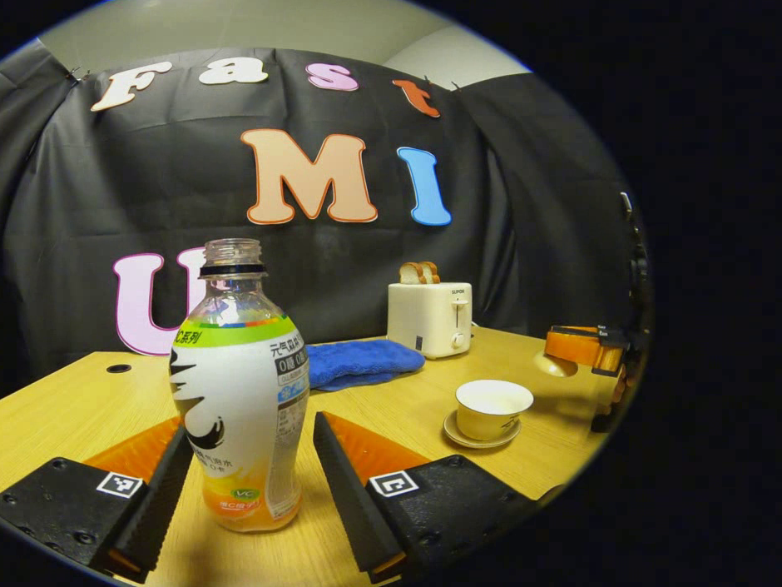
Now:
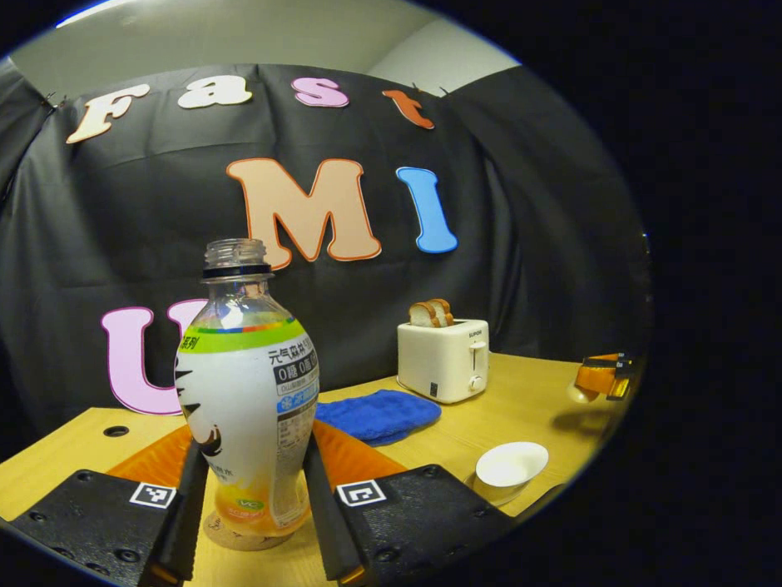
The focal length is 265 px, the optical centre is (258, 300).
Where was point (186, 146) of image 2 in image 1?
[205, 115]
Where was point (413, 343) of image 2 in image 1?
[401, 298]
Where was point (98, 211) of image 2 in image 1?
[118, 169]
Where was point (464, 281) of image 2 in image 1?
[456, 251]
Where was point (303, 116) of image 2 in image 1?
[314, 97]
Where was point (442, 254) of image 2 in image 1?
[437, 227]
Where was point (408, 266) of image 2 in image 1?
[403, 234]
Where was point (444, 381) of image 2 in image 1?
[429, 333]
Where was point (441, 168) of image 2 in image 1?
[441, 152]
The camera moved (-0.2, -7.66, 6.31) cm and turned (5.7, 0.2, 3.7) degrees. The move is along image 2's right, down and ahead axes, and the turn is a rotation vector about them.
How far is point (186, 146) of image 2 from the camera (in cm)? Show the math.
Match in image 1: (205, 115)
Lens distortion: too large to triangulate
Depth ≈ 63.0 cm
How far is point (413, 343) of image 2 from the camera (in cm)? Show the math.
Match in image 1: (401, 298)
Lens distortion: too large to triangulate
Depth ≈ 54.1 cm
